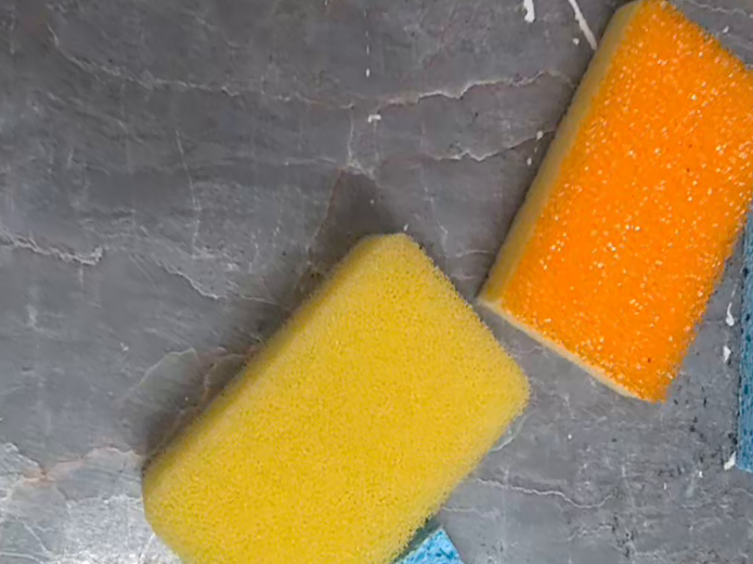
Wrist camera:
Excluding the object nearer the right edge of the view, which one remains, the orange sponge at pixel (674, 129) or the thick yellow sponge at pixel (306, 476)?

The thick yellow sponge.

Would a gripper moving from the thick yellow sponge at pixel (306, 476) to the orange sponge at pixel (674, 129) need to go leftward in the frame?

No.

